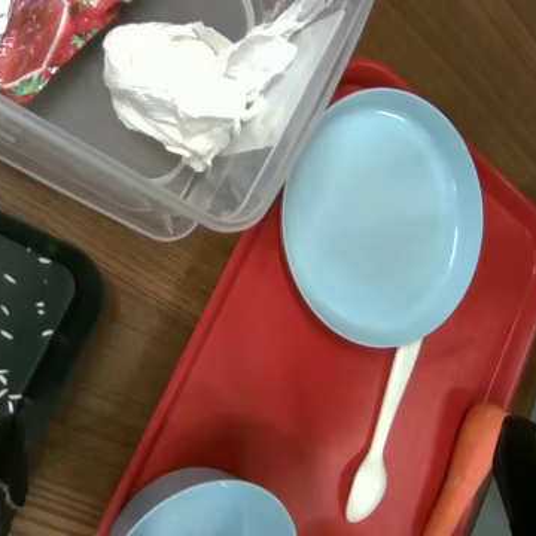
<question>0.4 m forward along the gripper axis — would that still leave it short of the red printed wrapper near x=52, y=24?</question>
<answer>nope</answer>
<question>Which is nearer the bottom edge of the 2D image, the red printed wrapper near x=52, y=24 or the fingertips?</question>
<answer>The fingertips are nearer the bottom of the 2D image than the red printed wrapper near x=52, y=24.</answer>
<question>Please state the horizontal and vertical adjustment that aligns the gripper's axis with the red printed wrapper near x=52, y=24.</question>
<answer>It's 0.108 m to the left and 0.077 m up in the gripper's frame.</answer>
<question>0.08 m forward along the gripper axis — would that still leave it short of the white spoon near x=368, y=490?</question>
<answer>yep</answer>
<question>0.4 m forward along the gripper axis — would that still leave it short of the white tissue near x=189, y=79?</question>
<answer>nope</answer>
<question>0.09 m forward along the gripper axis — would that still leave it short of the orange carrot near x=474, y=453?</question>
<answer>yep</answer>
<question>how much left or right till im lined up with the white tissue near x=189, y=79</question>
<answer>0.037 m to the left, roughly.</answer>
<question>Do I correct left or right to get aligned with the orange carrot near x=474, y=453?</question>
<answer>The orange carrot near x=474, y=453? right.</answer>
